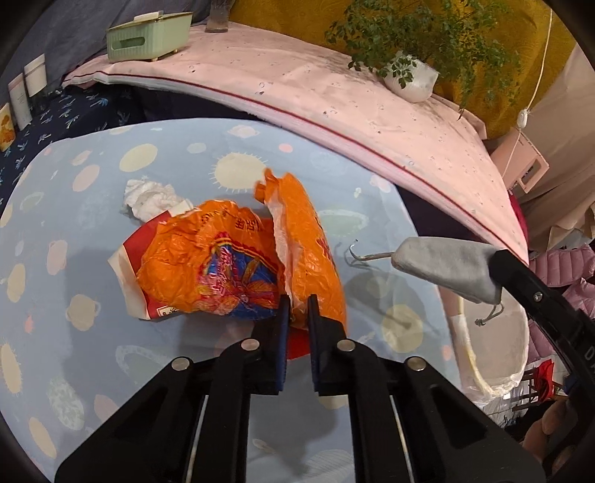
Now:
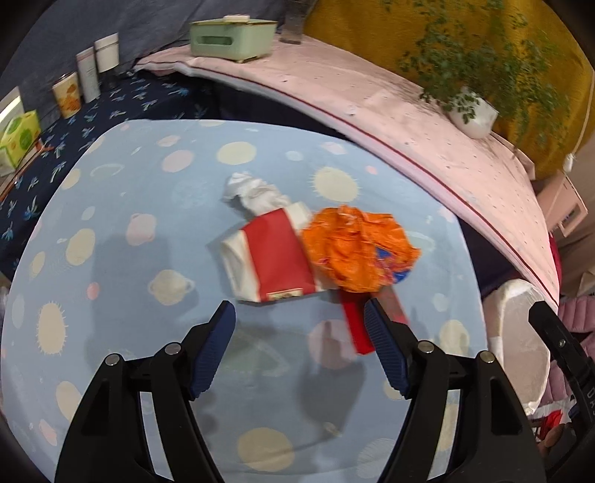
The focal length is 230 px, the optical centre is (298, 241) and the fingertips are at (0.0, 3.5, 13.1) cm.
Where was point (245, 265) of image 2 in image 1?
[129, 281]
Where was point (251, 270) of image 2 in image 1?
[135, 285]
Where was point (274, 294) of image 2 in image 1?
[162, 308]
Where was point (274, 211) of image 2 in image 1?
[160, 215]
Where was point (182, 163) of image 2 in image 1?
[89, 179]
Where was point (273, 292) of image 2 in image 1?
[161, 307]
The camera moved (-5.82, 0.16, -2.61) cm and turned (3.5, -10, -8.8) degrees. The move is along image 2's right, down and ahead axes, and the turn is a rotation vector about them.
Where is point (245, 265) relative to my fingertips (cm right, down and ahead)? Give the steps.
In image 1: (129, 281)
Lens distortion: too large to triangulate
Depth by eye ≈ 17.2 cm
Right of the camera = (x - centre x) × depth / focal length = (245 - 298) × 17.2 / 230 = -4.0 cm
Down from the camera = (y - centre y) × depth / focal length = (265 - 241) × 17.2 / 230 = 1.8 cm
Offset = (right, down, depth) - fingertips = (-4.0, 1.8, 17.2) - (0.0, 3.5, 13.1) = (-4.0, -1.7, 4.1) cm
Between the fingers? no
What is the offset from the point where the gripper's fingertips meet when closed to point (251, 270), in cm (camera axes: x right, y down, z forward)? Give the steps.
In image 1: (135, 285)
Lens distortion: too large to triangulate
Depth by eye ≈ 17.3 cm
Right of the camera = (x - centre x) × depth / focal length = (251 - 298) × 17.3 / 230 = -3.5 cm
Down from the camera = (y - centre y) × depth / focal length = (270 - 241) × 17.3 / 230 = 2.2 cm
Offset = (right, down, depth) - fingertips = (-3.5, 2.2, 17.3) - (0.0, 3.5, 13.1) = (-3.5, -1.3, 4.2) cm
Between the fingers? no
